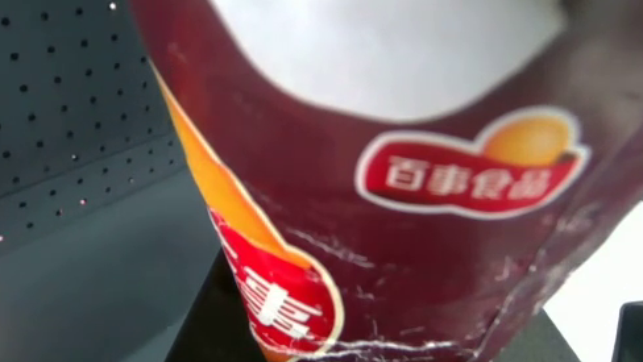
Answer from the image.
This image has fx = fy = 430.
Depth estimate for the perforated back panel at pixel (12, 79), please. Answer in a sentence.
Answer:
It's roughly 295 millimetres from the lens.
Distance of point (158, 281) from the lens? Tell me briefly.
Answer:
Roughly 357 millimetres.
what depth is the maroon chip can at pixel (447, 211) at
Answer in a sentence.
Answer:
It's roughly 40 millimetres from the lens.
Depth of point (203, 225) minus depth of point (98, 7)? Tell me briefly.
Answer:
103 millimetres behind.
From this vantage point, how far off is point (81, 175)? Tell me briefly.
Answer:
About 369 millimetres from the camera.
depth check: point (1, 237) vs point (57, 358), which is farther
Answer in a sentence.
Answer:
Point (1, 237) is more distant.
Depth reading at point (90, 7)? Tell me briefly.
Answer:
Estimated at 312 millimetres.
